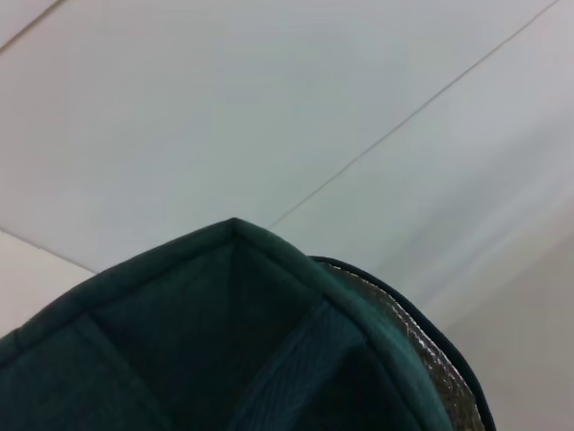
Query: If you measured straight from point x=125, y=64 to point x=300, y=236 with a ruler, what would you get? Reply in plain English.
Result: It's about 36.4 centimeters.
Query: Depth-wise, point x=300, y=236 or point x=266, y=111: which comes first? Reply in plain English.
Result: That's point x=266, y=111.
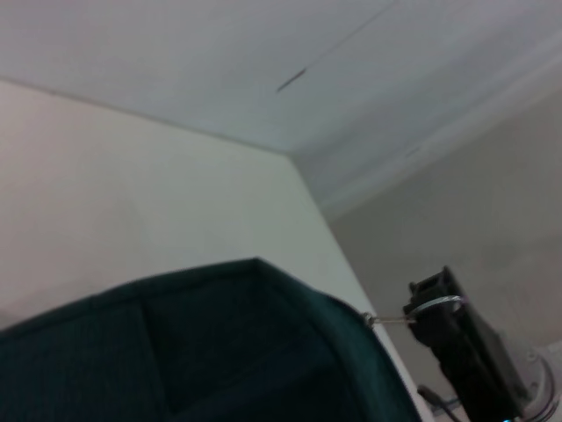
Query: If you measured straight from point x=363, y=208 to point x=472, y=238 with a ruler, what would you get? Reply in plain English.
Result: It's about 31.4 centimeters.
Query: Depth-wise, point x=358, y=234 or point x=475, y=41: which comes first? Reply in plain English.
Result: That's point x=475, y=41.
